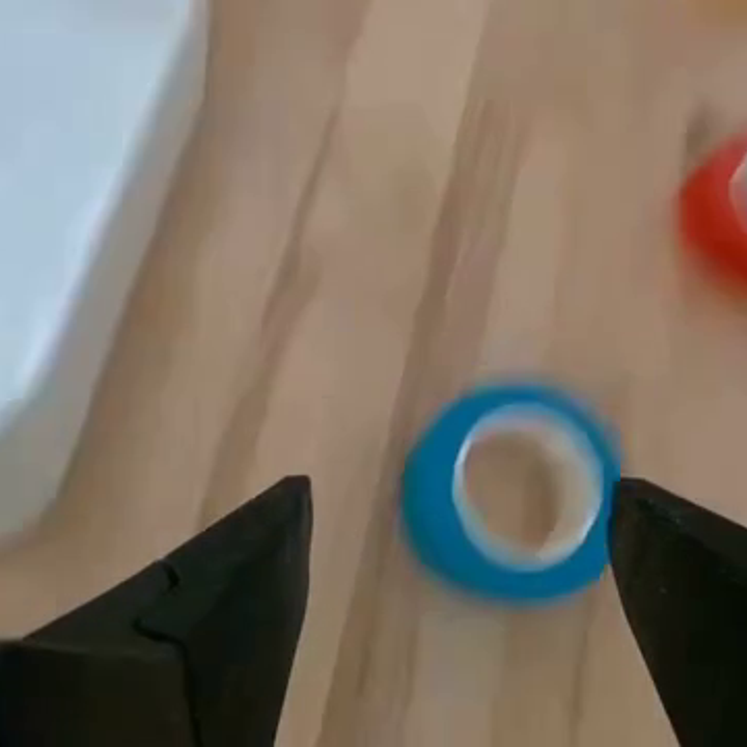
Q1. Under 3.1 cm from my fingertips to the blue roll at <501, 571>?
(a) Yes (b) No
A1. b

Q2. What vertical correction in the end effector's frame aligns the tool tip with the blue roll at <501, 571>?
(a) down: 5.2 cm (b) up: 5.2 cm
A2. a

